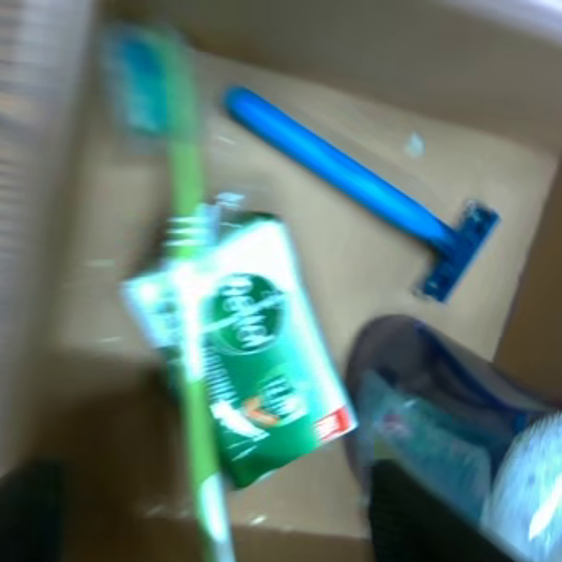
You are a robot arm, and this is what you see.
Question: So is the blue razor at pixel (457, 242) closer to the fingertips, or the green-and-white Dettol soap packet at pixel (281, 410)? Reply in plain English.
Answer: For the blue razor at pixel (457, 242) versus the green-and-white Dettol soap packet at pixel (281, 410), the item nearer the tool tip is the green-and-white Dettol soap packet.

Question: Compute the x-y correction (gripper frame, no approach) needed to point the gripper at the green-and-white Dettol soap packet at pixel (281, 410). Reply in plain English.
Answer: The in-plane displacement from the gripper axis to the green-and-white Dettol soap packet at pixel (281, 410) amounts to 0.9 inches to the right and 1.8 inches down.

